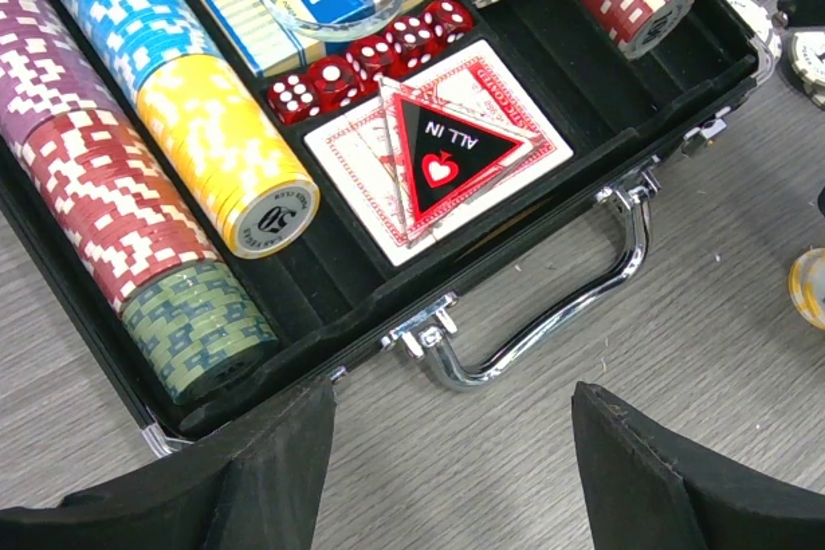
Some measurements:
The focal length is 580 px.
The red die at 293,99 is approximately 18mm in width.
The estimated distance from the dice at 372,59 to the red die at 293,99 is 37mm.
